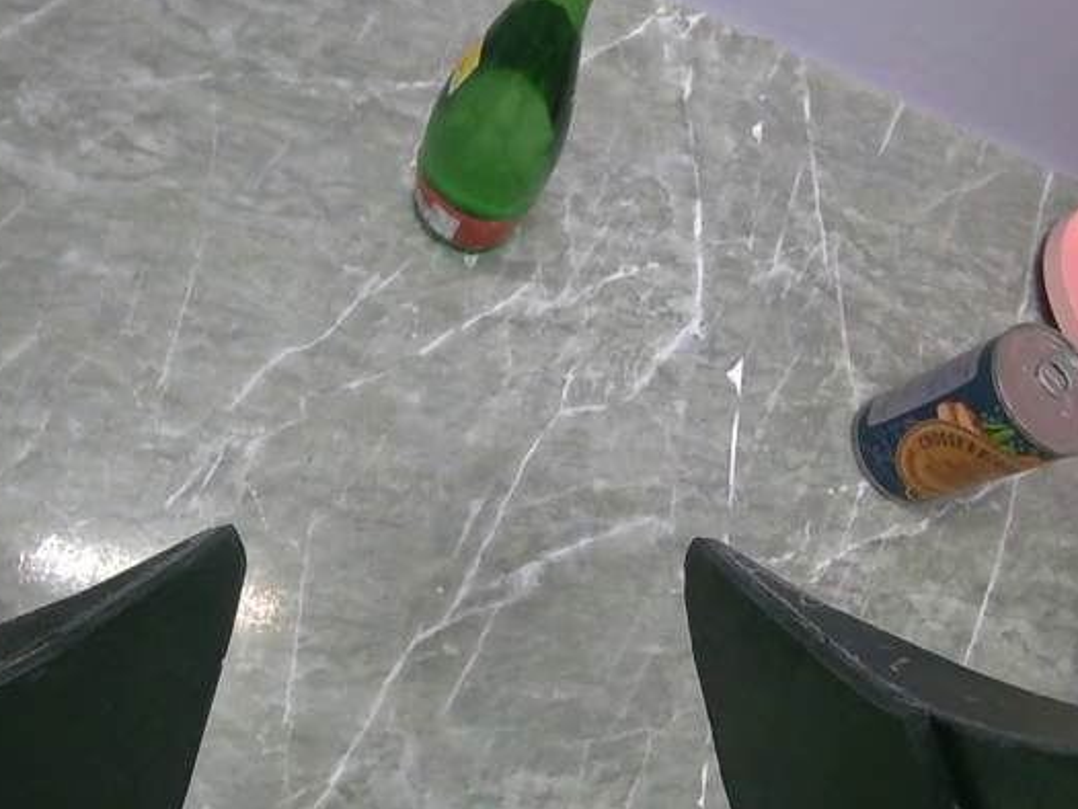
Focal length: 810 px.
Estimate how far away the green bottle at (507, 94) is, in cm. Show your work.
True size ~ 5.7 cm
Edge pixels: (452, 76), (569, 115)
Size in the image = sqrt((569 - 452)**2 + (115 - 76)**2) = 123 px
Depth = focal length * true size / size in the image = 810 * 5.7 / 123 = 37.5 cm
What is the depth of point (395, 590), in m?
0.39
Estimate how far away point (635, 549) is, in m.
0.44
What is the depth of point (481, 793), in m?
0.37
